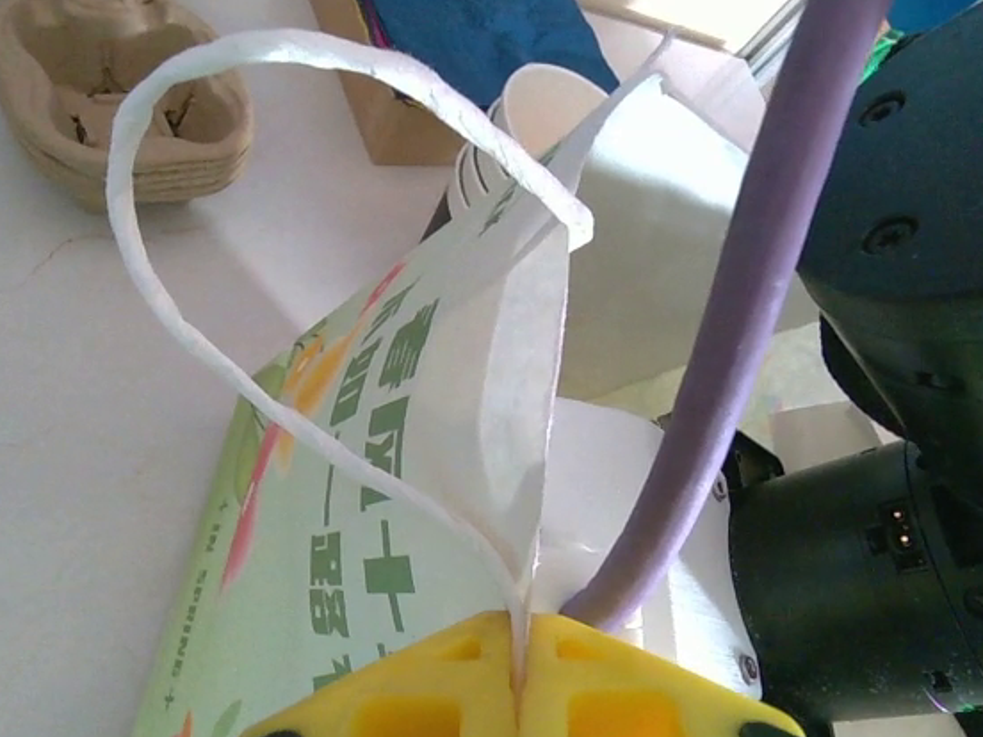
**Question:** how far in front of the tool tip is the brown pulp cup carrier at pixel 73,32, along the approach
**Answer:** ~307 millimeters

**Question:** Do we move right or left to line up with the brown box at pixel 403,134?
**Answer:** left

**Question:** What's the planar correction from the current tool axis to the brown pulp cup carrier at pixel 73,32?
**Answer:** 214 millimeters to the left, 84 millimeters up

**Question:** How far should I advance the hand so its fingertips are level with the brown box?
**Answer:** ~412 millimeters

